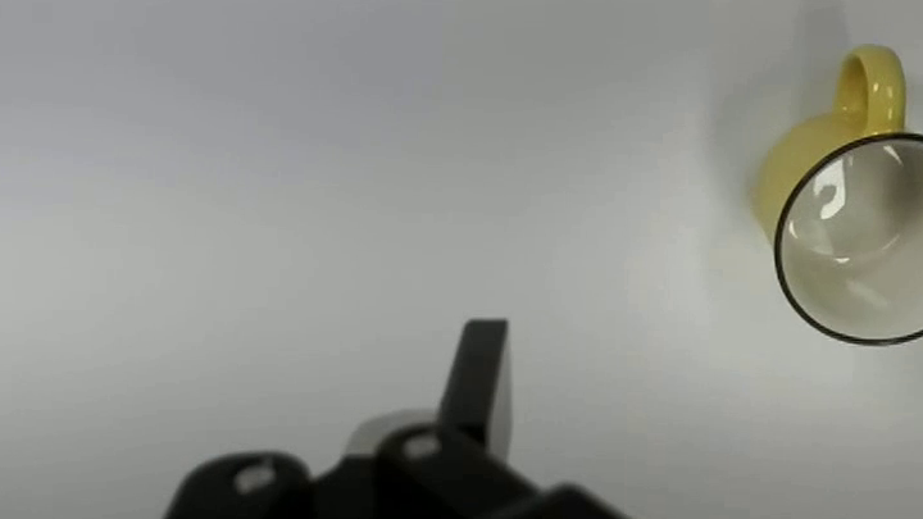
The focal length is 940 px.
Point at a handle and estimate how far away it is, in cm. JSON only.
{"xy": [873, 73], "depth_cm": 39.3}
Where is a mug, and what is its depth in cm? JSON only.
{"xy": [873, 197], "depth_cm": 46.5}
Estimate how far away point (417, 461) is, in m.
0.112
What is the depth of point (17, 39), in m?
0.448
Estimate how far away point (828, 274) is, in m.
0.463
